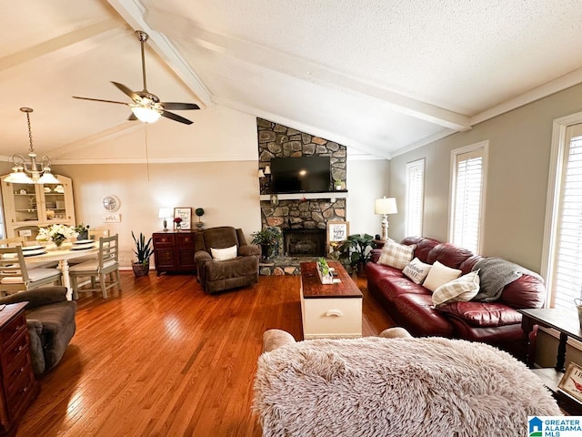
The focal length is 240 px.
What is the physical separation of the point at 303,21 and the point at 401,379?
7.83ft

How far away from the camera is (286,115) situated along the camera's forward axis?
4.46 metres

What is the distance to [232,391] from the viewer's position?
186 cm

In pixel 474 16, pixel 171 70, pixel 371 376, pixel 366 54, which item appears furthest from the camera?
pixel 171 70

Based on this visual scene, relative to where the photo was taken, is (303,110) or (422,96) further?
(303,110)

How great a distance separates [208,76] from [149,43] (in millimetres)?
1167

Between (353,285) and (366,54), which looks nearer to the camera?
(366,54)

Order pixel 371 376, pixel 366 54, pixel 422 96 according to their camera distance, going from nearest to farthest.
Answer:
pixel 371 376, pixel 366 54, pixel 422 96

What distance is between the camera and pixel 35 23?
7.39ft

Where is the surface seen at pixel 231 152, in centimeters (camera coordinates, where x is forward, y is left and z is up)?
(504, 125, 139)

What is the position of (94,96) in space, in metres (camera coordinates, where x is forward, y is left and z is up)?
(3.62, 2.97, 1.83)

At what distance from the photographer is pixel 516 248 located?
7.53ft

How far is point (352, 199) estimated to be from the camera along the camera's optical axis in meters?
5.13

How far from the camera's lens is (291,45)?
227cm

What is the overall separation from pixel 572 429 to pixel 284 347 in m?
1.10

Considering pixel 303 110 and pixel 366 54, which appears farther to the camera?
pixel 303 110

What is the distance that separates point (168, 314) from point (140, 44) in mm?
3276

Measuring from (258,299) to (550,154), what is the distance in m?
3.50

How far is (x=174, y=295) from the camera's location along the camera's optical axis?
3.80 metres

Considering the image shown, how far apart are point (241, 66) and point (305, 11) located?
4.77 feet

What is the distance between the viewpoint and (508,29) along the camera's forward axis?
1.55 m

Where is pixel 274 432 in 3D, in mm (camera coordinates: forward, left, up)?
(754, 53, -674)

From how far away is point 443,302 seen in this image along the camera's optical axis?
2.15 m
